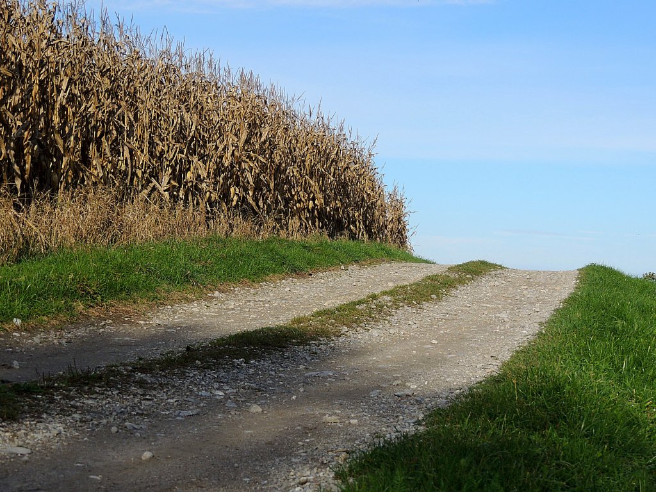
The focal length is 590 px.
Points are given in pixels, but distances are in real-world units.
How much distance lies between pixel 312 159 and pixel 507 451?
1750cm

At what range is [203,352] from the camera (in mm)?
6832

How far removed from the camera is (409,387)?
5.98 meters

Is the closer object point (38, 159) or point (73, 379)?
point (73, 379)

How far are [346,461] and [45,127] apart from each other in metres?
11.2

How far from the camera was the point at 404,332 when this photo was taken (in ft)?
29.5

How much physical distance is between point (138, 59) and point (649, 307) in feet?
43.0

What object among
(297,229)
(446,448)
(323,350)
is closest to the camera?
(446,448)

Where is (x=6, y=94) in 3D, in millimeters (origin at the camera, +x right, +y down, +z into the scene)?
(-6411, -3023, 11812)

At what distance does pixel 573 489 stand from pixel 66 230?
10.2m

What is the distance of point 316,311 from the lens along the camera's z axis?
9672 millimetres

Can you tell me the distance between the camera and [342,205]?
23016mm

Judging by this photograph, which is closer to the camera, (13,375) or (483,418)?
(483,418)

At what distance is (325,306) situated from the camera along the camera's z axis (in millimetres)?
10562

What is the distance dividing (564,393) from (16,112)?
11.5 m

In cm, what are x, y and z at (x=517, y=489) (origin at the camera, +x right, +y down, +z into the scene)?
(114, 146, 356)

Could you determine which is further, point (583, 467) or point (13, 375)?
point (13, 375)

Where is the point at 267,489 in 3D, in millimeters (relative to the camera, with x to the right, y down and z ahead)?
(-378, 1519, 3697)

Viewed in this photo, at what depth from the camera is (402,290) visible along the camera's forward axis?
39.6ft

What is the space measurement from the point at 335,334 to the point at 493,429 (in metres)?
4.36

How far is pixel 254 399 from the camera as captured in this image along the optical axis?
5.54m

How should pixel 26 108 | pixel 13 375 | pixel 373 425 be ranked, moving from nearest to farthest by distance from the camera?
pixel 373 425
pixel 13 375
pixel 26 108

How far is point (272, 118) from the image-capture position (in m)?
19.2
